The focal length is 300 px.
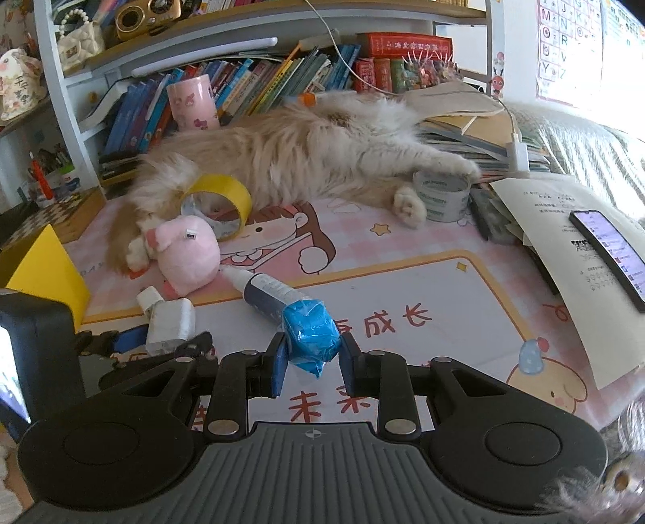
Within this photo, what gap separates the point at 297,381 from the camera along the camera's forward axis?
0.229 metres

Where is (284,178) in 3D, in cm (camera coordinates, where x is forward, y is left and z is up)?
(40.9, 3.8, 12.5)

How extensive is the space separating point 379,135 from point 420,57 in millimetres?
330

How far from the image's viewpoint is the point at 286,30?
527 millimetres

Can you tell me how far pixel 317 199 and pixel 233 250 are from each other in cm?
14.9

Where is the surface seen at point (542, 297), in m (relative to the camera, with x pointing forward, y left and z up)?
(0.255, -0.249, -0.032)

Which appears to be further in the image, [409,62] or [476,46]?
[476,46]

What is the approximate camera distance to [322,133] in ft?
1.305

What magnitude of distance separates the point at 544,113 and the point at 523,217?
80.0 centimetres

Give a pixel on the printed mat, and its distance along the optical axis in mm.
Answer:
[423,290], 286 mm

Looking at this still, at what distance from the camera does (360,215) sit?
1.296 ft

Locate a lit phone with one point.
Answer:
(608, 250)

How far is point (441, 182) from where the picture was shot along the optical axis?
1.206 feet

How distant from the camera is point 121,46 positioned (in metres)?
0.375

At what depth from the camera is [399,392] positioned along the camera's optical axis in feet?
0.231

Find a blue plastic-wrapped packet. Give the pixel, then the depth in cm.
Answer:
(311, 337), 12.0 cm

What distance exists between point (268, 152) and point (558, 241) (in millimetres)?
387

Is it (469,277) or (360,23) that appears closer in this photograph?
(469,277)

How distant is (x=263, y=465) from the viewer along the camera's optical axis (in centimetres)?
4.5

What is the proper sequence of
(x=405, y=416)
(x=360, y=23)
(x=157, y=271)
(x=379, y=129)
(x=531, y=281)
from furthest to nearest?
(x=360, y=23)
(x=379, y=129)
(x=157, y=271)
(x=531, y=281)
(x=405, y=416)

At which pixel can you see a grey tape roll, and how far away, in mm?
(442, 198), 350 mm
